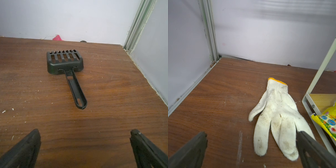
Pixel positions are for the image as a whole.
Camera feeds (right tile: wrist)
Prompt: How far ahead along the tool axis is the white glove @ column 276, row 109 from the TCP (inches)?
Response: About 4.5 in.

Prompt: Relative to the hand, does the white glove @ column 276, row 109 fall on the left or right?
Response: Right.

